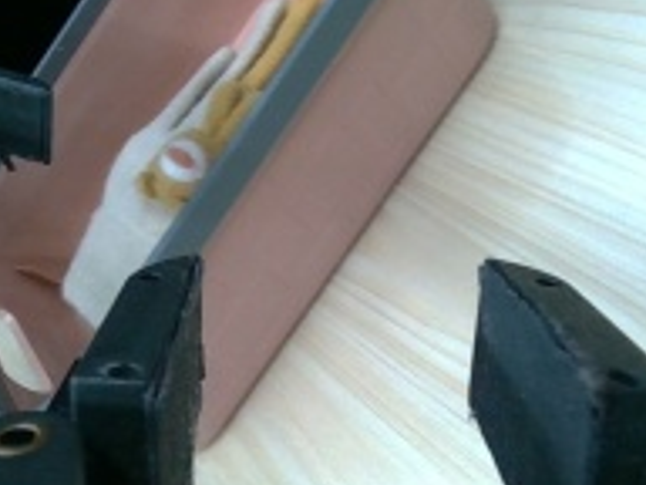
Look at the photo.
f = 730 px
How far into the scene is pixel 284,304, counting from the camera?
30.6 cm

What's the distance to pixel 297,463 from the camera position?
29.2 cm

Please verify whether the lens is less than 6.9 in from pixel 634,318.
No

